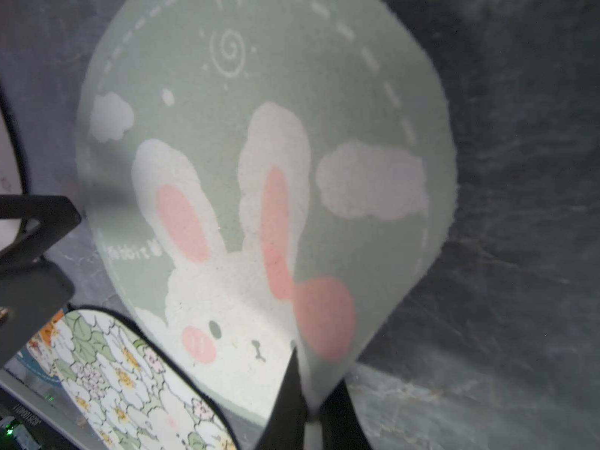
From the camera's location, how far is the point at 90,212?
127mm

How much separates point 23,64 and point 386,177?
0.163 m

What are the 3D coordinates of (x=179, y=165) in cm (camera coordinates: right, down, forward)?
(-4.4, -2.0, 9.3)

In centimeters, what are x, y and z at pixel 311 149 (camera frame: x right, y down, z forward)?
(0.3, -2.0, 7.0)

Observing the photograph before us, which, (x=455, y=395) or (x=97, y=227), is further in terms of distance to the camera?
(x=97, y=227)

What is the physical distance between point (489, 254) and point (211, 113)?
0.090m

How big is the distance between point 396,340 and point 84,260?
6.60 inches

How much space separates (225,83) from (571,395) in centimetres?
13.1

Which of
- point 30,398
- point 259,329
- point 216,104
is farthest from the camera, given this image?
point 30,398

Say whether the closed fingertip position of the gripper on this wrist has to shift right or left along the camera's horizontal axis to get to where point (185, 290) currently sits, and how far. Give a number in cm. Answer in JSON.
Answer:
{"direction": "left", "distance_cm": 5.4}

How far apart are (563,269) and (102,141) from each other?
161 mm

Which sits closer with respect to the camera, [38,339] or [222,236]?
[222,236]

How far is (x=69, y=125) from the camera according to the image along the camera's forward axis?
0.115 m

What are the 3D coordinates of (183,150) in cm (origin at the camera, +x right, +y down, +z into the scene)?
(-4.1, -2.5, 9.0)

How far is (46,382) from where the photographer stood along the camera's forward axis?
24.0 cm

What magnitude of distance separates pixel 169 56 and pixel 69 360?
22.3 centimetres

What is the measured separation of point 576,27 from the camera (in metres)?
0.048

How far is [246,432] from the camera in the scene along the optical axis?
0.139 metres

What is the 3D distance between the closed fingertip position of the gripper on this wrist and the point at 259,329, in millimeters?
22

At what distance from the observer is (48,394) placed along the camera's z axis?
254mm

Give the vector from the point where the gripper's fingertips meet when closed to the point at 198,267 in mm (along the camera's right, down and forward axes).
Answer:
(-45, -33, 9)

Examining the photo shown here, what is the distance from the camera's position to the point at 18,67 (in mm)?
116

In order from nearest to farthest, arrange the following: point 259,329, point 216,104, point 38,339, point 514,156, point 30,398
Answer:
point 514,156 < point 216,104 < point 259,329 < point 38,339 < point 30,398

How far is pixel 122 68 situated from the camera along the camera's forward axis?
9.2cm

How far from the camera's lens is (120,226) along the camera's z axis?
0.120 metres

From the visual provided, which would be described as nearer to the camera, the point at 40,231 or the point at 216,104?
the point at 216,104

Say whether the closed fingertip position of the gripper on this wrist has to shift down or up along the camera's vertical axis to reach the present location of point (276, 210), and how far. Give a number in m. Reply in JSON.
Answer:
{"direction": "up", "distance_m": 0.054}
